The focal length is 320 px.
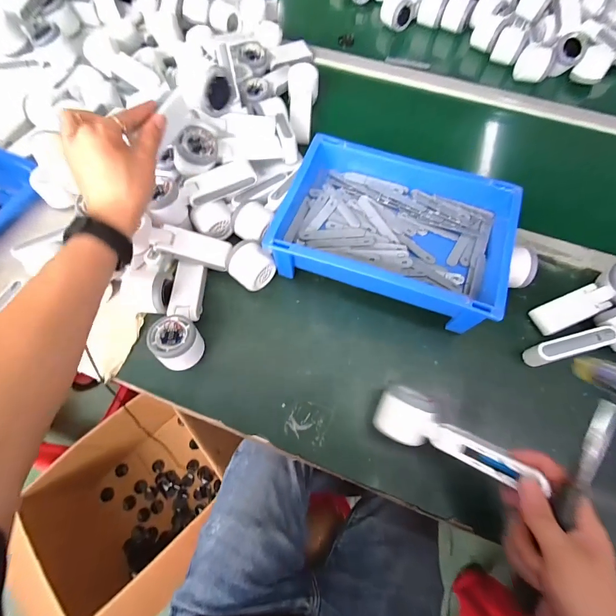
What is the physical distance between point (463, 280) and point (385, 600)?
47.7 centimetres

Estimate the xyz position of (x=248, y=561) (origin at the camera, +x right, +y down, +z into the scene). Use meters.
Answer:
(-0.082, 0.351, 0.446)

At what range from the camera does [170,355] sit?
15.40 inches

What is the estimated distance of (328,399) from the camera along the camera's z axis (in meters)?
0.425

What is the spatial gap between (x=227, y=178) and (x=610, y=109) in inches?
38.74

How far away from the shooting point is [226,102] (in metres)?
0.437

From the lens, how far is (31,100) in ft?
1.864

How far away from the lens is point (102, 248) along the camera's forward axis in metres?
0.309

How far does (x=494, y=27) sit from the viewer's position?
709 millimetres

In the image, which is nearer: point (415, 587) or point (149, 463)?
point (415, 587)

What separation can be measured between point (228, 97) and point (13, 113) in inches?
22.59

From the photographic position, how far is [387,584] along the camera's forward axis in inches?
19.01

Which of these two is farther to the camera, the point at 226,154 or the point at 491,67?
the point at 491,67

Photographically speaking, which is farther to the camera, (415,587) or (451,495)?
(415,587)

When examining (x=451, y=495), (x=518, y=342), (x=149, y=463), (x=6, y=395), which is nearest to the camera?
(x=6, y=395)

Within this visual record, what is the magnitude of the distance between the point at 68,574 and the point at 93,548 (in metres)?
0.073

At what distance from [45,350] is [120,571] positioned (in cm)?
118.0

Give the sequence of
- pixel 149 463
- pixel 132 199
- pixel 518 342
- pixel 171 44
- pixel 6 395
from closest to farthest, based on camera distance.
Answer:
pixel 6 395 → pixel 132 199 → pixel 518 342 → pixel 171 44 → pixel 149 463

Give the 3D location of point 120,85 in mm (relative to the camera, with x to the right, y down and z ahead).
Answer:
(-357, -423, 613)

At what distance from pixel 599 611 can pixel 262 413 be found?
34.7 cm

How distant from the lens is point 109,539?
3.386 ft

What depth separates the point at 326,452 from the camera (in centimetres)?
39.8

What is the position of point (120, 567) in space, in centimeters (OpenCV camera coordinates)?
(-60.0, 83.4, 103.6)
